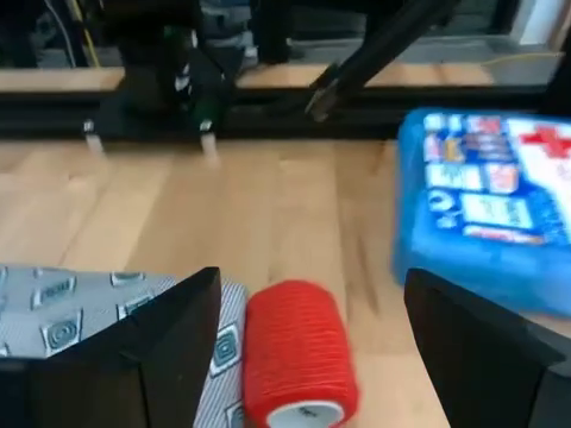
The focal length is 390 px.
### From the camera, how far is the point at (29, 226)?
~0.278 meters.

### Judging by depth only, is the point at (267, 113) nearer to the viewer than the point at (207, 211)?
No.

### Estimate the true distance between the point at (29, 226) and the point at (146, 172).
~0.098 meters.

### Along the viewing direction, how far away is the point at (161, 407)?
~0.065 meters.

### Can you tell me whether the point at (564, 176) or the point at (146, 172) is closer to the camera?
The point at (564, 176).

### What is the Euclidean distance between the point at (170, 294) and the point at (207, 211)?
~0.213 meters.

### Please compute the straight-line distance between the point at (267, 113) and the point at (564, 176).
~0.235 meters.

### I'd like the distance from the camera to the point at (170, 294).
~0.083 meters.

